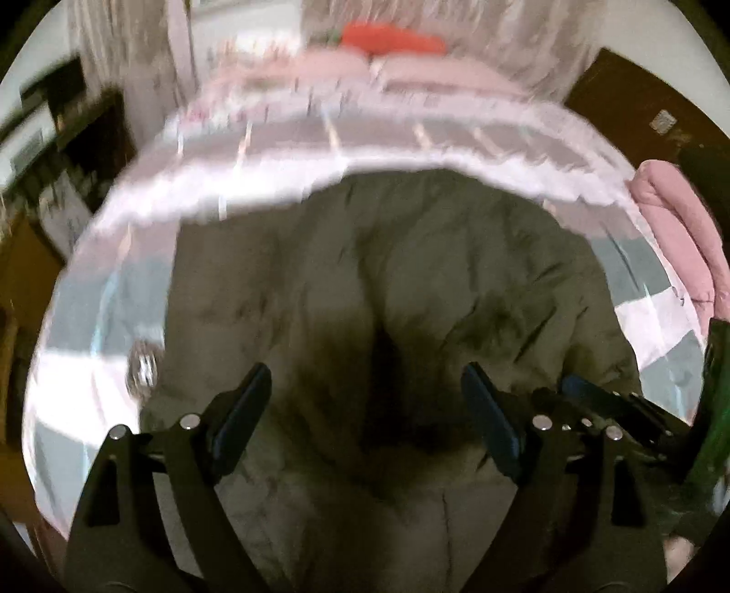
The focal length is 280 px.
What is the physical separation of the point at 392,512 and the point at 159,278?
1.230ft

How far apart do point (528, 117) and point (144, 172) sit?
1.196 m

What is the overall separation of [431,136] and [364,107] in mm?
218

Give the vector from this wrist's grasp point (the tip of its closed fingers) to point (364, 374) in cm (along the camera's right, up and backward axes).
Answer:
(-0.1, -2.2, -5.3)

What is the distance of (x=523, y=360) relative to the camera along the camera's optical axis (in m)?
0.191

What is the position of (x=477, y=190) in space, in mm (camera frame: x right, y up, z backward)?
(97, 88, -221)

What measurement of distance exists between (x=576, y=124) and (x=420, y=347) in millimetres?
1463

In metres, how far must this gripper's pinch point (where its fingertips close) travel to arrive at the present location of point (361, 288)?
0.070

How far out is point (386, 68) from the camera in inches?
30.52

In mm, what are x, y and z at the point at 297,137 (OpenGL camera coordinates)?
(-141, 315, -504)

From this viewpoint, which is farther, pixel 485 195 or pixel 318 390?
pixel 485 195

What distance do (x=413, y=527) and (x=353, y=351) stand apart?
0.152m

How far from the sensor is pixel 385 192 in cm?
20.9

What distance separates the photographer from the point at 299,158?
45.3 centimetres

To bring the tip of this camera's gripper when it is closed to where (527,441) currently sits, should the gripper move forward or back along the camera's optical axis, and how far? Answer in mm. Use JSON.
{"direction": "back", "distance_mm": 70}

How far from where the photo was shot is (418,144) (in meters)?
0.514

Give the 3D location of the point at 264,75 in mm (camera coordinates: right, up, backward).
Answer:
(-359, 764, -734)

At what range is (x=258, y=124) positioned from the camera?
55.1 centimetres

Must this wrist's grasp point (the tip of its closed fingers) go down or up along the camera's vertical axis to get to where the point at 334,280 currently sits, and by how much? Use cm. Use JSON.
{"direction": "up", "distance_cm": 4.2}

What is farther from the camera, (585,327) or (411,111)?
(411,111)

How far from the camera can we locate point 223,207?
14.80 inches

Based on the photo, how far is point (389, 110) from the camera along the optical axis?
61.7cm

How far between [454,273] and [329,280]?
89mm

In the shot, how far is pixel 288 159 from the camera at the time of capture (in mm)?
451

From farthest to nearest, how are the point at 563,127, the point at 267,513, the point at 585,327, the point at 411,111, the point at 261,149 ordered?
1. the point at 563,127
2. the point at 411,111
3. the point at 261,149
4. the point at 585,327
5. the point at 267,513

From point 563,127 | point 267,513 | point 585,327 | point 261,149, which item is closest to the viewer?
point 267,513
